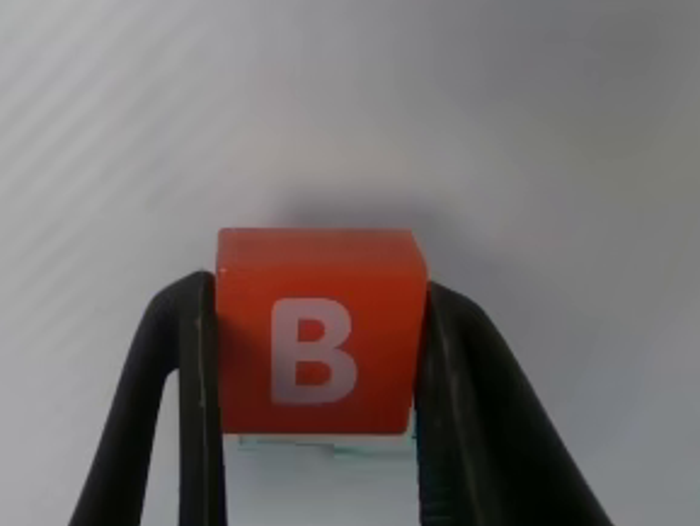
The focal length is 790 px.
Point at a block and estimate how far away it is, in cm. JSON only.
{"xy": [318, 289], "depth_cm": 11.6}
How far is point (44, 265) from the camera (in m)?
0.161
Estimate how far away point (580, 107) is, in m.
0.142
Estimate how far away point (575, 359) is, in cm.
16.5
